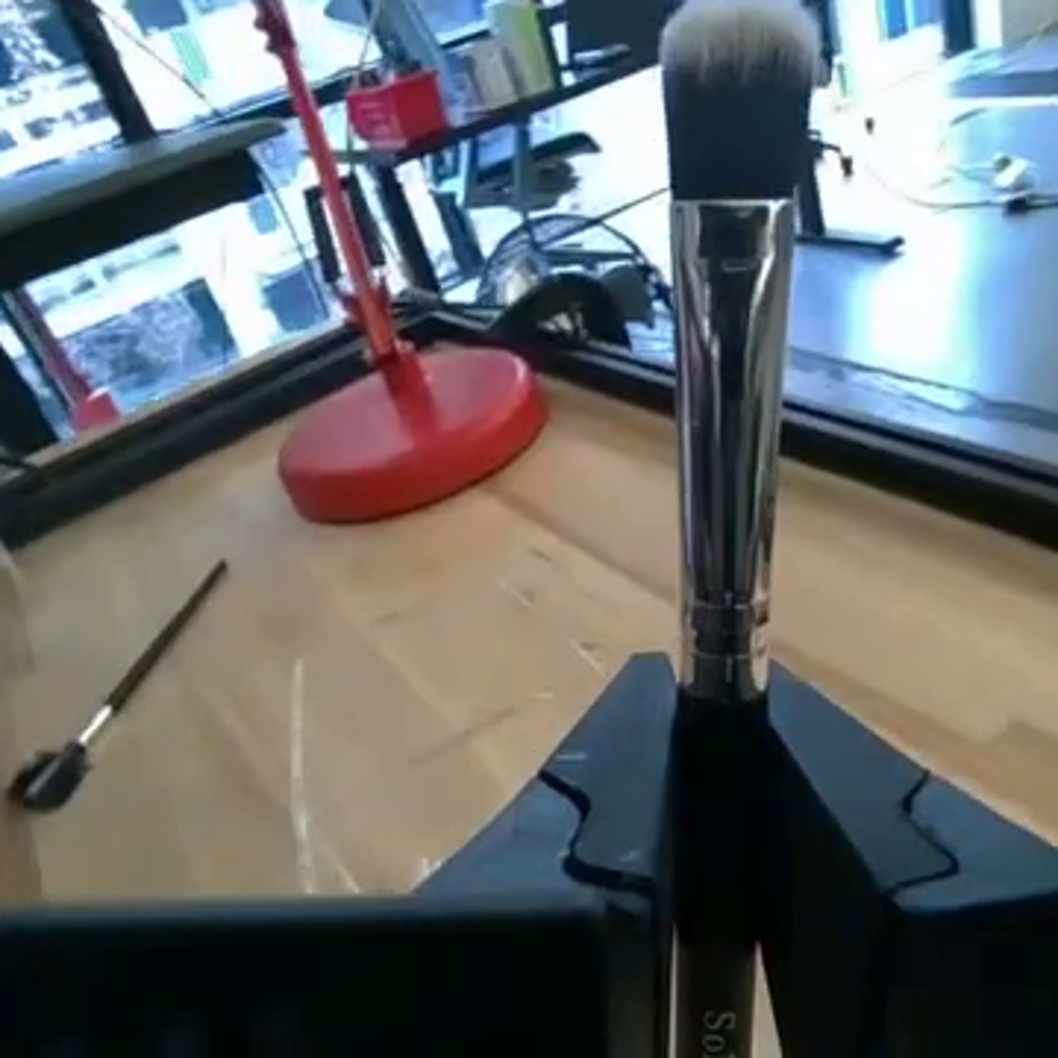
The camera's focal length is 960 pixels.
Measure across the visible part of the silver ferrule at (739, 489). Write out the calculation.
Real size: about 4.2 cm
Edges: (732, 201), (745, 700)
Size in the image = sqrt((745 - 732)^2 + (700 - 201)^2) = 499 px
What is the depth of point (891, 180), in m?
3.532
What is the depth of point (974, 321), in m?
2.445
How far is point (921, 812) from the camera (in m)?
0.069
